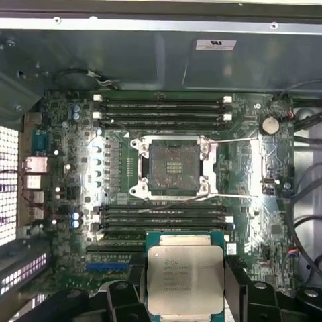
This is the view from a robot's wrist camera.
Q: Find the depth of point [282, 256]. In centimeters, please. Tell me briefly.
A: Point [282, 256] lies at roughly 30.7 cm from the camera.
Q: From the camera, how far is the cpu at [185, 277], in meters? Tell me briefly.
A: From the lens, the cpu at [185, 277] is about 0.142 m away.
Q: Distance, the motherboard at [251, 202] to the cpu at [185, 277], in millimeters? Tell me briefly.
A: The motherboard at [251, 202] and the cpu at [185, 277] are 193 mm apart.
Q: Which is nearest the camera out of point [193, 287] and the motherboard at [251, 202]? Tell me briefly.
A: Of point [193, 287] and the motherboard at [251, 202], the camera is closer to point [193, 287].
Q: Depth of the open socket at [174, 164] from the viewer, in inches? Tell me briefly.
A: The z-distance from the camera to the open socket at [174, 164] is 12.2 in.
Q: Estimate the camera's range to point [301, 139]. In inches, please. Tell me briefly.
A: The camera is separated from point [301, 139] by 12.8 in.
